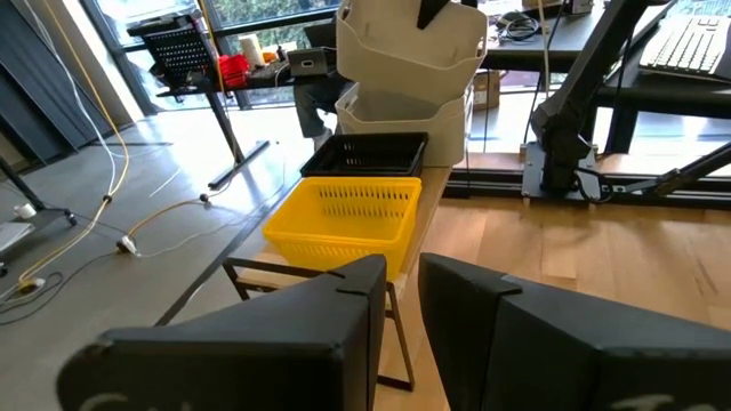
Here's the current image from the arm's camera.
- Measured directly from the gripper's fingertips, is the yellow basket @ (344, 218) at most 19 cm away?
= No.
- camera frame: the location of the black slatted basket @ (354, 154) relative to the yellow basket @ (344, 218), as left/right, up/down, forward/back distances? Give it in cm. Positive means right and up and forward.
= [1.0, 9.2, 7.6]
